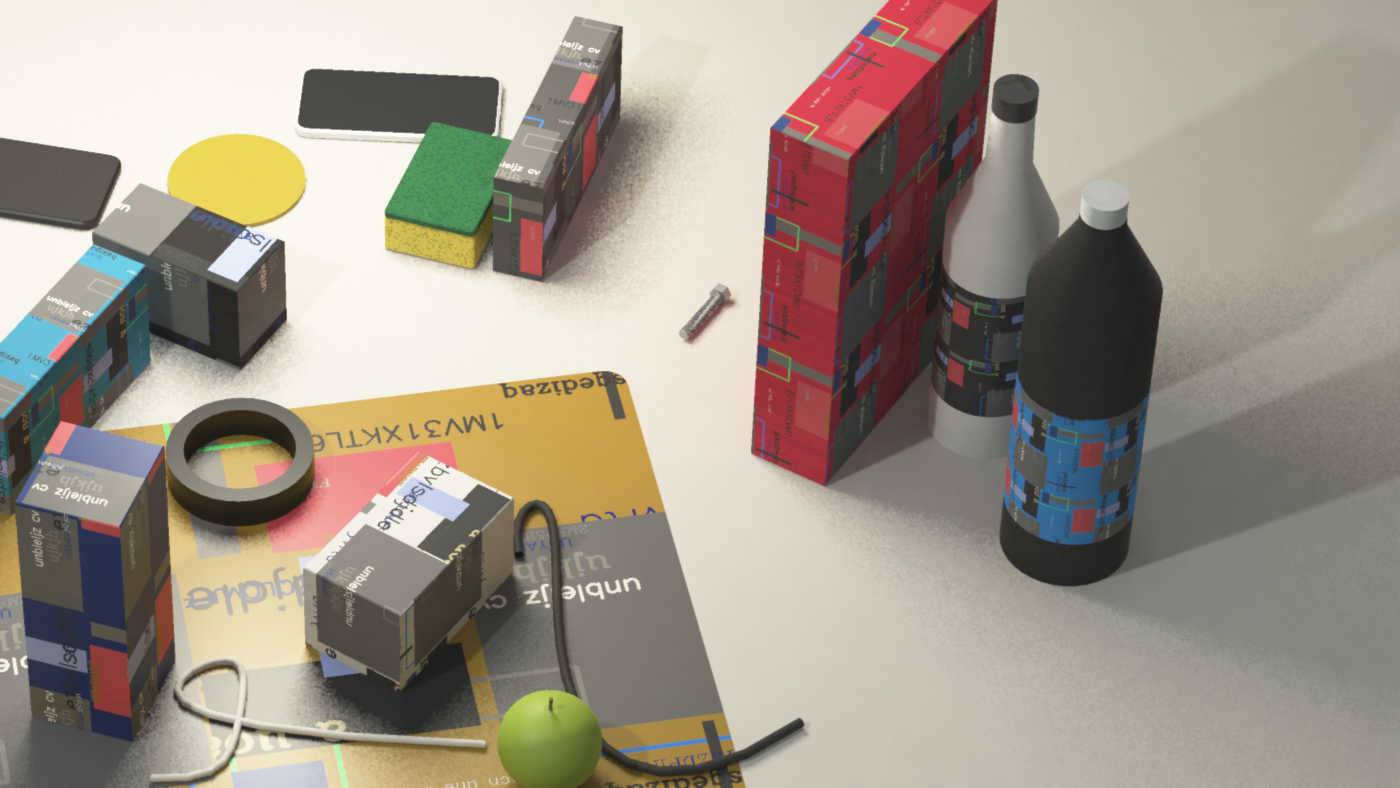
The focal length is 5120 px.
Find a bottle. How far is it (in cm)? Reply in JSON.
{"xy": [989, 280], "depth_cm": 339.7}
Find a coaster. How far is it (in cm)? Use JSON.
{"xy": [239, 178], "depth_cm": 368.6}
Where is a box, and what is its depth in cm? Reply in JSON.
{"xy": [70, 359], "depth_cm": 343.3}
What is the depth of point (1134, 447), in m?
3.359
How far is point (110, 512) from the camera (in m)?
3.166
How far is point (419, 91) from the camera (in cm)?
375.6
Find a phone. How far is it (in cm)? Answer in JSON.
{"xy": [393, 104], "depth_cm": 374.4}
